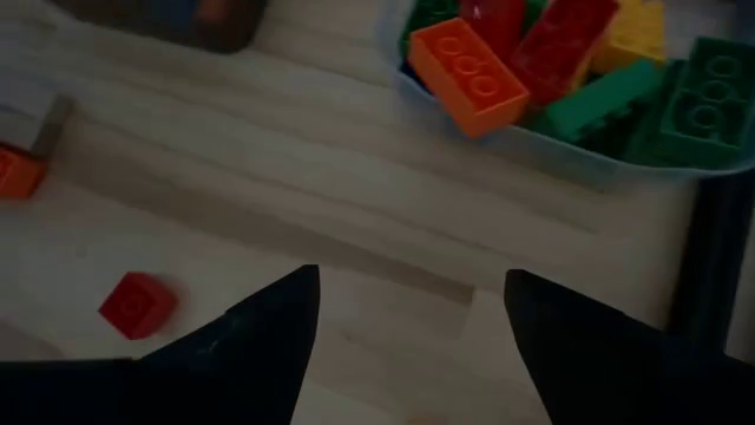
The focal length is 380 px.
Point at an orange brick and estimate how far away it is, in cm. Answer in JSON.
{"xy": [480, 93], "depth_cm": 18.9}
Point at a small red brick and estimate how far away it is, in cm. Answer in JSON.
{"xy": [137, 307], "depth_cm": 24.4}
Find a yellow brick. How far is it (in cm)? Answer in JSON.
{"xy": [632, 41], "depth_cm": 22.0}
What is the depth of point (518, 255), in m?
0.25
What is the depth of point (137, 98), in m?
0.30
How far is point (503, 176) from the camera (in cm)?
26.0
